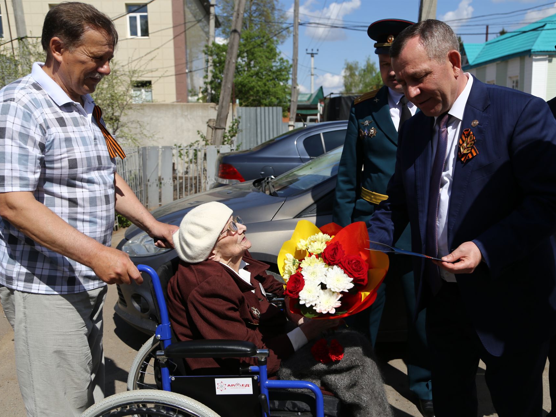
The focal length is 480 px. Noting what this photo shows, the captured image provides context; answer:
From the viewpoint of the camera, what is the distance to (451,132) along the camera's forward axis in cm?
197

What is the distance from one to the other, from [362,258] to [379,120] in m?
1.32

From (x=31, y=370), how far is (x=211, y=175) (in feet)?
25.4

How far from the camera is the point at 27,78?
193 centimetres

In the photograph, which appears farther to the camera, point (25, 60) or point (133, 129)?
point (133, 129)

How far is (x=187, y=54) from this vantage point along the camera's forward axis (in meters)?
26.9

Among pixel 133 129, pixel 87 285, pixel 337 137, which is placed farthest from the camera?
pixel 133 129

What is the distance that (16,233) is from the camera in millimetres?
1884

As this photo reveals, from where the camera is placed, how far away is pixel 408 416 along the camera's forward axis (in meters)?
2.97

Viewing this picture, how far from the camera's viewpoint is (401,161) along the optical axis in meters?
2.24

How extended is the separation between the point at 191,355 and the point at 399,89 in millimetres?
2026

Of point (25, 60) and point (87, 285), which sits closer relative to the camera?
point (87, 285)

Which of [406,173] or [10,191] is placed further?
[406,173]

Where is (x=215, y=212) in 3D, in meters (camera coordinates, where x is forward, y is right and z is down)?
(2.31, -0.30, 0.02)

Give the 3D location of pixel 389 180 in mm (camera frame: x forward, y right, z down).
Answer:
(3008, 694, -175)

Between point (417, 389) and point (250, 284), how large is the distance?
54.7 inches

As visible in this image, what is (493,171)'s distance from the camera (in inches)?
71.6

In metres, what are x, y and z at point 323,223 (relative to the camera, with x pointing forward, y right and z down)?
(3.52, 0.34, 0.11)

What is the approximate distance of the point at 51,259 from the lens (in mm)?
1926

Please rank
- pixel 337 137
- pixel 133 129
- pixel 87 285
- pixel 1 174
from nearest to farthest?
pixel 1 174 → pixel 87 285 → pixel 337 137 → pixel 133 129

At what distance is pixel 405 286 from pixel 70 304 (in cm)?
199

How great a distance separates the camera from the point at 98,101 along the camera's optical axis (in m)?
10.6

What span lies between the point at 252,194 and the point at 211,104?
12123 mm
